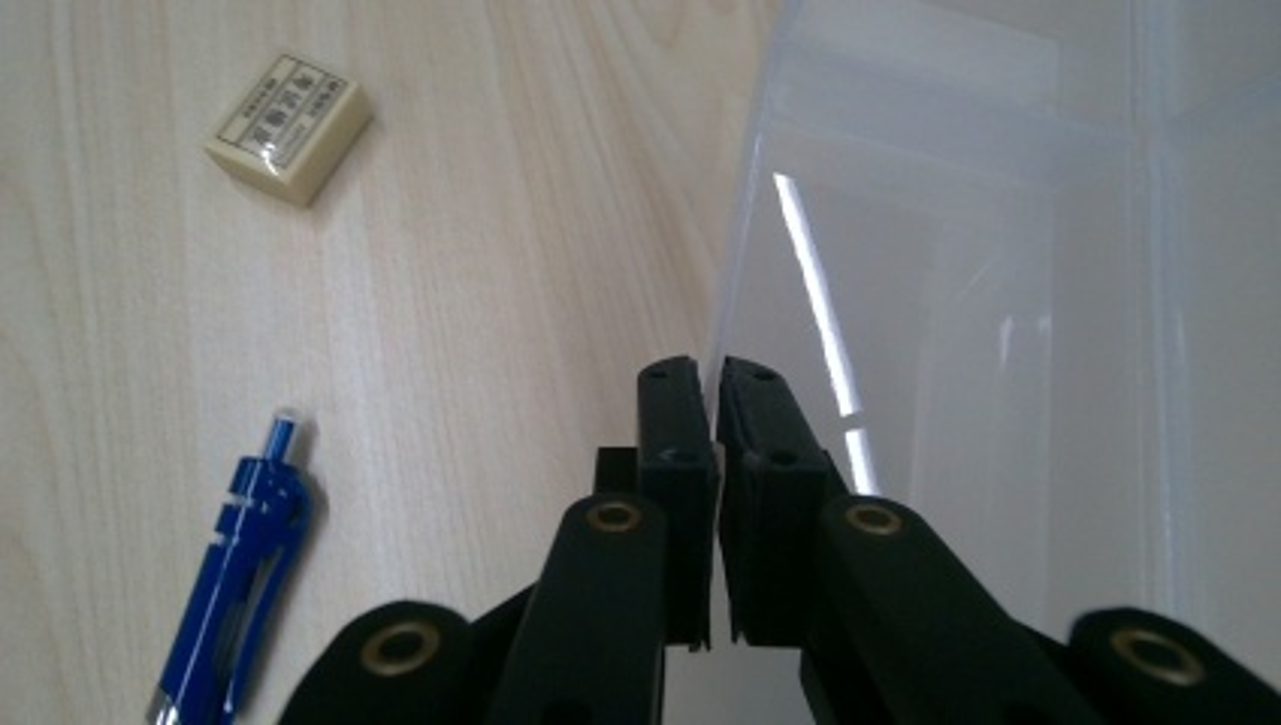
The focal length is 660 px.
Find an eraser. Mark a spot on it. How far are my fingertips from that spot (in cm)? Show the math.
Where the fingertips would meet: pixel (691, 400), depth ≈ 11.2 cm
Eraser: pixel (285, 134), depth ≈ 15.1 cm
Ahead = object depth − fingertip depth = 15.1 − 11.2 = 3.9 cm
Right of the fingertips ≈ -9.1 cm
Down from the fingertips ≈ -5.9 cm
Total distance = √(ahead² + right² + down²) = √(3.9² + (-9.1)² + (-5.9)²) = 11.5 cm
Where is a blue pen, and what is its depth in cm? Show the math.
Location: (252, 551)
Edges: (204, 564), (277, 592)
Size in pixels = √((277 − 204)² + (592 − 564)²) = 78 px
True size ≈ 1.4 cm
Distance from the camera = focal length × true size ÷ size in pixels = 660 × 1.4 ÷ 78 = 11.8 cm
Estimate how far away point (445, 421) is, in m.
0.148
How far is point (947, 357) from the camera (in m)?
0.107
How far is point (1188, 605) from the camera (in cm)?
9.9
